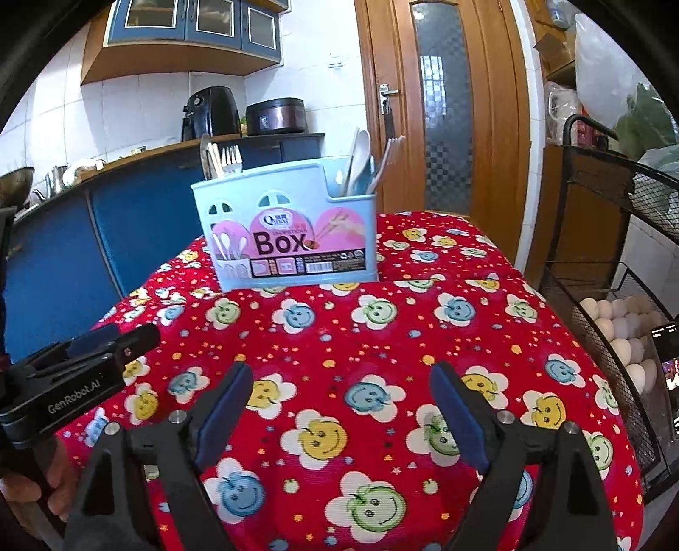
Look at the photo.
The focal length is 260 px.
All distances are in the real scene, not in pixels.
The distance of the spot at column 467, row 159 from the spot at column 448, row 397 is about 1.383 metres.
The nearer to the camera, of the spot at column 266, row 441 and the spot at column 253, row 362, is the spot at column 266, row 441.
The spot at column 549, row 239 lies at roughly 0.817 metres from the camera.
The 3D distance between the spot at column 266, row 441 and the spot at column 384, row 293 comes to 0.166 metres.
The z-distance from the camera to the spot at column 371, row 461 is 0.120 metres.
Relative to the camera, the spot at column 467, row 159 sits at a depth of 1.094 metres.
The actual distance between the spot at column 549, row 239 and the spot at column 371, row 461 is close to 1.155 metres.
